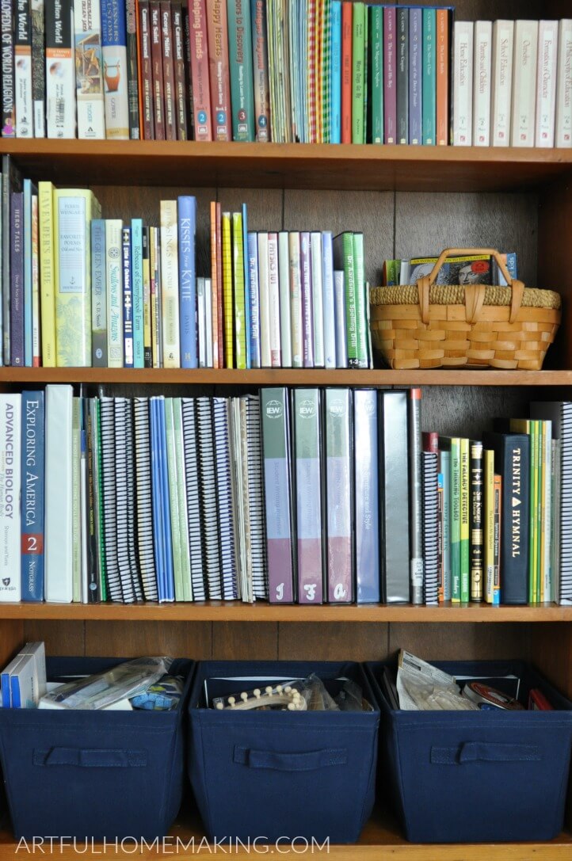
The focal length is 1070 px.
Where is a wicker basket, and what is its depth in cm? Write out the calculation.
Pixel: (463, 322)
Edges: (371, 322), (559, 322)
Size in pixels = 559 - 371 = 188 px
True size ~ 25.6 cm
Depth = focal length * true size / size in pixels = 1070 * 25.6 / 188 = 145.7 cm
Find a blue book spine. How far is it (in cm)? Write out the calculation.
Pixel: (32, 497)
Edges: (32, 392), (32, 600)
Size in pixels = 600 - 392 = 208 px
True size ~ 28.4 cm
Depth = focal length * true size / size in pixels = 1070 * 28.4 / 208 = 146.1 cm
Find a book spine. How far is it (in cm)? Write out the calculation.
Pixel: (277, 493)
Edges: (274, 388), (283, 602)
Size in pixels = sqrt((283 - 274)**2 + (602 - 388)**2) = 214 px
True size ~ 29.1 cm
Depth = focal length * true size / size in pixels = 1070 * 29.1 / 214 = 145.5 cm
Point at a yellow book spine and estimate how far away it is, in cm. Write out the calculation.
Pixel: (47, 275)
Edges: (45, 181), (48, 366)
Size in pixels = sqrt((48 - 45)**2 + (366 - 181)**2) = 185 px
True size ~ 24.8 cm
Depth = focal length * true size / size in pixels = 1070 * 24.8 / 185 = 143.4 cm
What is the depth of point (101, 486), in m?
1.469
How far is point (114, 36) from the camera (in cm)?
143.7
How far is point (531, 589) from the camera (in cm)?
148.4
